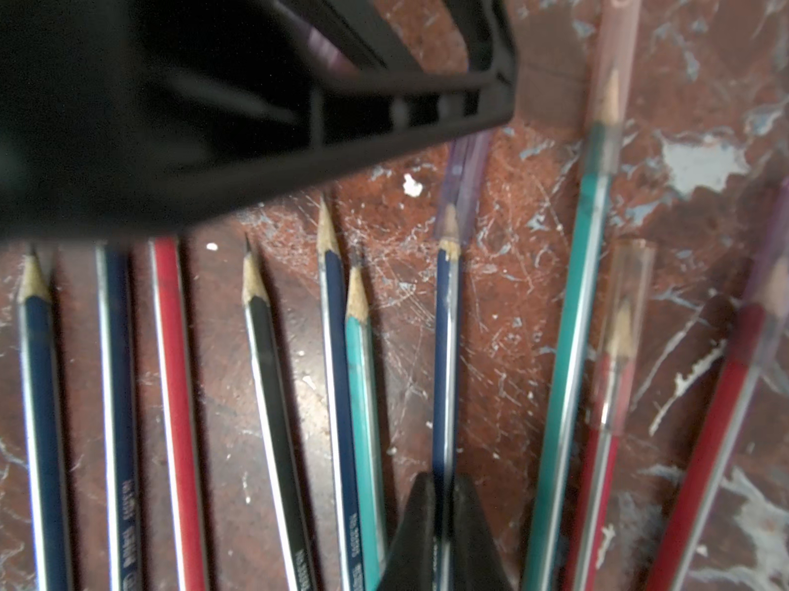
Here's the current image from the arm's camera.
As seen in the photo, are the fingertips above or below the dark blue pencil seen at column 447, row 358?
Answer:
below
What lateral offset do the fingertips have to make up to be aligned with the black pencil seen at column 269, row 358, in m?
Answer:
left: 0.051 m
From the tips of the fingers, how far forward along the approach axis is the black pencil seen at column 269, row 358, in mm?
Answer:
approximately 17 mm
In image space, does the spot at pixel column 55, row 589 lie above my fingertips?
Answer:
no
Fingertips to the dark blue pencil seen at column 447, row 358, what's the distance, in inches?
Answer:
approximately 1.4 in
